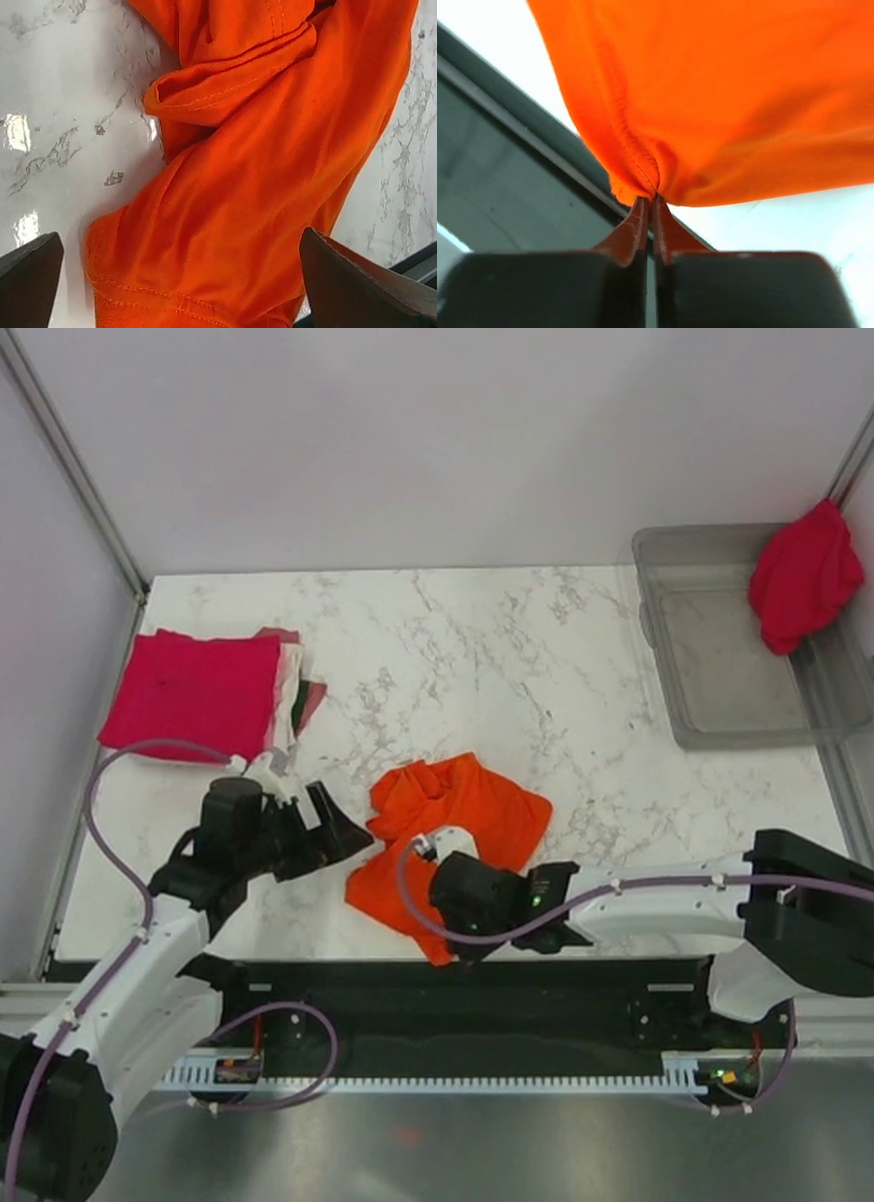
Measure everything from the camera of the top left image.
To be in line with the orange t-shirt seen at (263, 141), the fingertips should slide 1.7 in to the right.
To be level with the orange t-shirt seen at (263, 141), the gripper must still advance 3.1 in.
